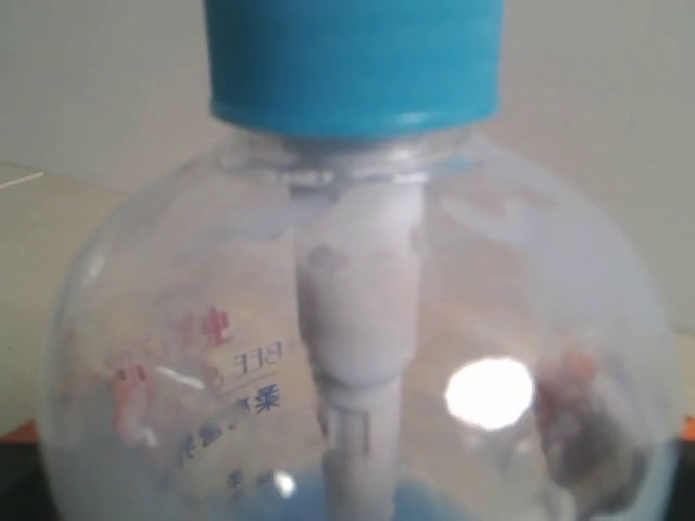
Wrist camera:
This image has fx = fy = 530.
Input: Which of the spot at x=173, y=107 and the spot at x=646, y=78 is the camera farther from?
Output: spot at x=173, y=107
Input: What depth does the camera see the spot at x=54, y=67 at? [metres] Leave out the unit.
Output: 0.617
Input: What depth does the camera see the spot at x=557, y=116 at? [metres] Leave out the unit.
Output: 0.340
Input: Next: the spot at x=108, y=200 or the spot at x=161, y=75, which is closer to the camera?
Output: spot at x=161, y=75
